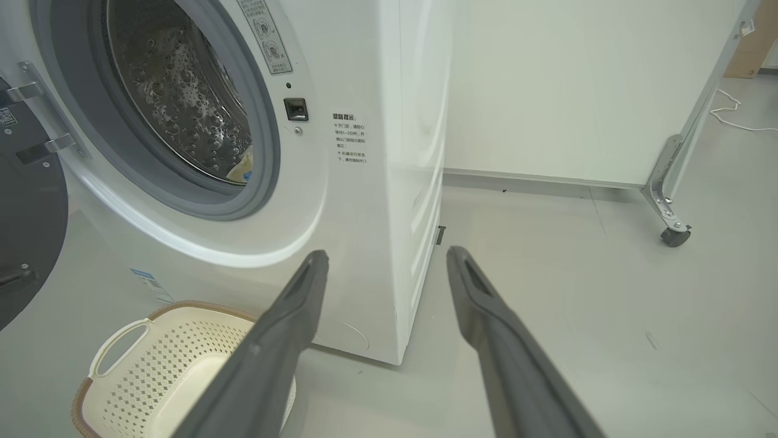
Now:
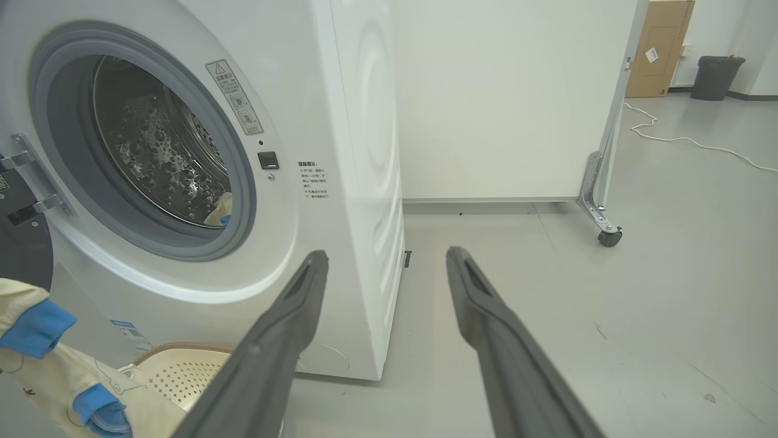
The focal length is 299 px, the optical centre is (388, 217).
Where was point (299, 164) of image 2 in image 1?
[334, 117]
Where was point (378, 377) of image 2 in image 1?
[398, 362]
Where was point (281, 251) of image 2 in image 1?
[306, 219]
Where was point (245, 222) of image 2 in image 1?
[267, 181]
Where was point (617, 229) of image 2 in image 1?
[686, 227]
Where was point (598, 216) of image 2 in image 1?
[665, 210]
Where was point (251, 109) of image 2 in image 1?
[279, 39]
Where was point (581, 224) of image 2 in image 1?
[643, 216]
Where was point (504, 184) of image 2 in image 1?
[559, 162]
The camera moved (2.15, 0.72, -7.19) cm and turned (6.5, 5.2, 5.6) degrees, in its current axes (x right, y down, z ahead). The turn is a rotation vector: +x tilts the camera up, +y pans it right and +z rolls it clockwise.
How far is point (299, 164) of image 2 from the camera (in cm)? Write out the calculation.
Same point in image 1: (334, 117)
Lens distortion: small
With the camera's turn undone = (334, 117) rotated by (-6.5, -5.2, -5.6) degrees = (300, 159)
Disparity in y = 159 - 164 = -5 px, too small to triangulate
Depth by eye: about 34.4 cm
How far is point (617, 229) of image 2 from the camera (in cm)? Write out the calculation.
Same point in image 1: (686, 227)
Lens distortion: too large to triangulate
Depth by eye: about 87.4 cm
